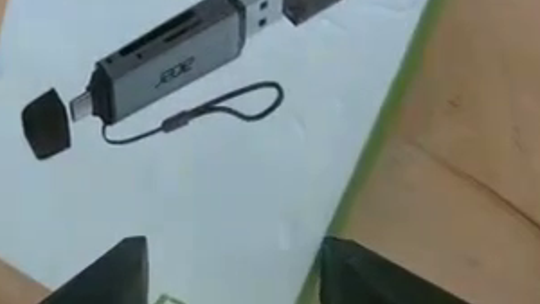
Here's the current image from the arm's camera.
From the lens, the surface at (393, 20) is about 111 mm away.
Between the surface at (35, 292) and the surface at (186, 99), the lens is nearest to the surface at (186, 99).
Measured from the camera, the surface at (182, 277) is 124 mm away.
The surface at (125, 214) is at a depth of 127 mm.
